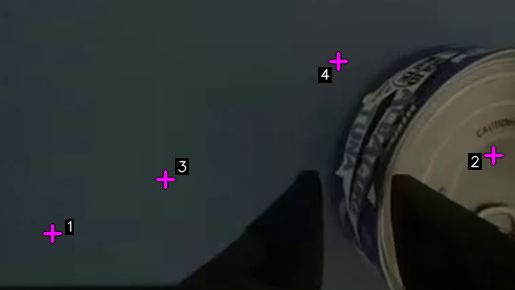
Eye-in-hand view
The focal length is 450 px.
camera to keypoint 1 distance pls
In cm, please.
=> 12.7
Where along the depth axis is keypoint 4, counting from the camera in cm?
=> 13.4
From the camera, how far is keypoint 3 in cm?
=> 13.0
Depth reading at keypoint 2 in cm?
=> 11.7
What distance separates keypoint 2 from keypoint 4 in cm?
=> 5.2
